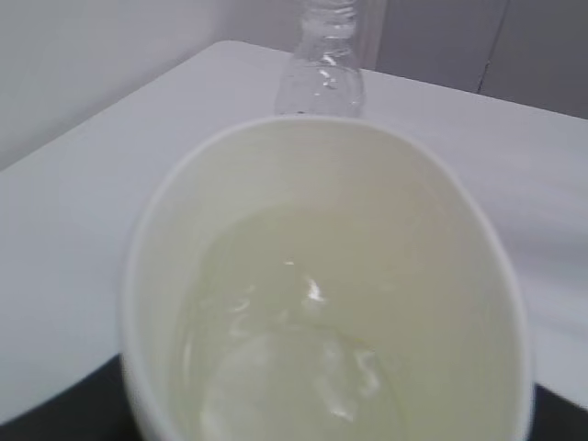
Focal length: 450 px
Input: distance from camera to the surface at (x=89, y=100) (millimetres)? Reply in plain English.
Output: Close to 487 millimetres.
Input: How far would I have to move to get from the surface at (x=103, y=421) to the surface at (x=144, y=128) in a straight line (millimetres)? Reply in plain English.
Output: Close to 430 millimetres.
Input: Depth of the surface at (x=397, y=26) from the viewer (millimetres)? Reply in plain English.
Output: Close to 1220 millimetres.
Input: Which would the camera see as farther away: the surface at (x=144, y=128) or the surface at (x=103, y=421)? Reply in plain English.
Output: The surface at (x=144, y=128), it's more distant.
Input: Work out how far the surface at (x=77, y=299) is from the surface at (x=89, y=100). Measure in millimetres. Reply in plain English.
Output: Around 272 millimetres, point to point.
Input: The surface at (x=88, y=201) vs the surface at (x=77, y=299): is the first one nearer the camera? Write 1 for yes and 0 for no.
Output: 0
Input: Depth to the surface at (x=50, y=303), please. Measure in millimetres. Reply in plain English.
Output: Roughly 289 millimetres.
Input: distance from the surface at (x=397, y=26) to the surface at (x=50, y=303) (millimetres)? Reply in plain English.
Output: My estimate is 1161 millimetres.
